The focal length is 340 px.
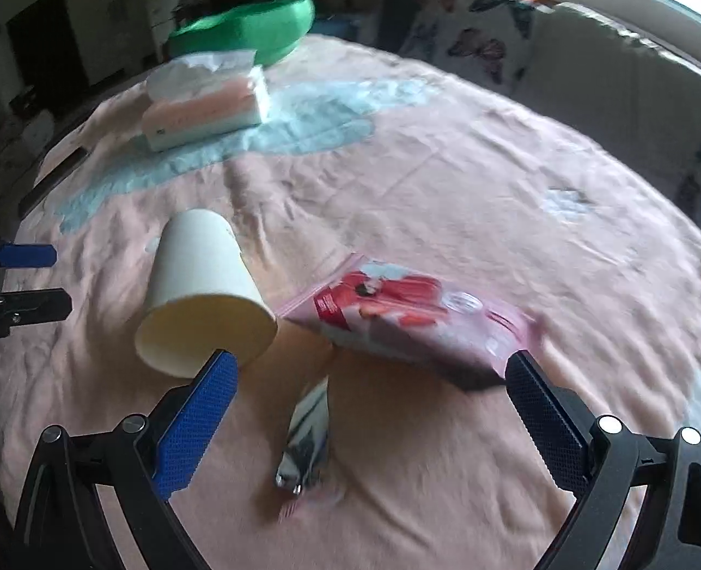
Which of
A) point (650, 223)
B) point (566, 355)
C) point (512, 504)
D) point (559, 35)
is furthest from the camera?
point (559, 35)

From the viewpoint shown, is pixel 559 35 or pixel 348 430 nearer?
pixel 348 430

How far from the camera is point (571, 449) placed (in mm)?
62

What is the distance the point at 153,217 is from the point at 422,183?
249 mm

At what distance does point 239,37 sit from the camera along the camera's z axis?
36.6cm

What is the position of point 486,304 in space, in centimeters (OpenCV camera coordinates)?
(6.8, 1.1, 16.0)

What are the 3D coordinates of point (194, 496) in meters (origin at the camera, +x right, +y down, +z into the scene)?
(-0.083, 0.113, 0.137)

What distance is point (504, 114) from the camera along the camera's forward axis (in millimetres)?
327

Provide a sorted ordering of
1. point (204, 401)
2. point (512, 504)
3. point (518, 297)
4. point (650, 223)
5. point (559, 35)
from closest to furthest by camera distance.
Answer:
point (204, 401) → point (512, 504) → point (518, 297) → point (650, 223) → point (559, 35)

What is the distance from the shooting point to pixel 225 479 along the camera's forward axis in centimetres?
14.4

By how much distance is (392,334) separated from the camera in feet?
0.477

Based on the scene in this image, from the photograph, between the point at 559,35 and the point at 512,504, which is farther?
the point at 559,35

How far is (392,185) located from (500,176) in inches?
3.85

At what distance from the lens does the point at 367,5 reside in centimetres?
124.1

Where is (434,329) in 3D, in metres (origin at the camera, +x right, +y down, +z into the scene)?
(0.036, 0.020, 0.142)

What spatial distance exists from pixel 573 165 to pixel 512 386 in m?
0.280

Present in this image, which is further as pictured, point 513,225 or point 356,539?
point 513,225

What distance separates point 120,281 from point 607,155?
1.634 feet

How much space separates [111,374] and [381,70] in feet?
1.661

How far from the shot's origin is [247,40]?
1.229 ft

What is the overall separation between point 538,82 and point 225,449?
42.89 inches

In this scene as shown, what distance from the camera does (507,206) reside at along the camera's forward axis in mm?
239

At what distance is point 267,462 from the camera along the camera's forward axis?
149 mm
